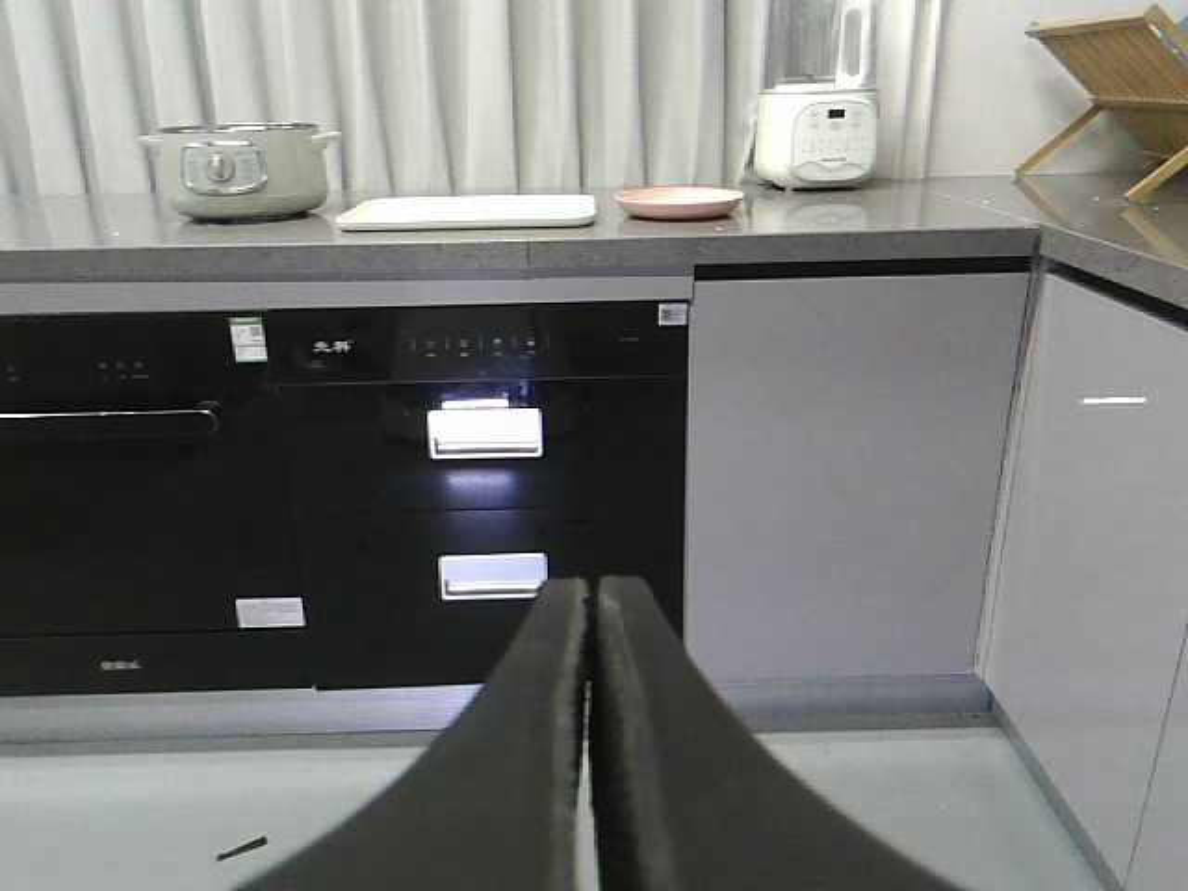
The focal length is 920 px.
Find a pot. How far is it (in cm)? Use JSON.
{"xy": [225, 171], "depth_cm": 134.8}
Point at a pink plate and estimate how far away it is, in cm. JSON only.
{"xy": [661, 203], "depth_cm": 134.6}
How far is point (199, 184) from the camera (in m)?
1.358
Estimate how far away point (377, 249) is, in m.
1.227
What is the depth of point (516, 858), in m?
0.060
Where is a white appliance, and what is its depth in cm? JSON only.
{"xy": [813, 121], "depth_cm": 158.2}
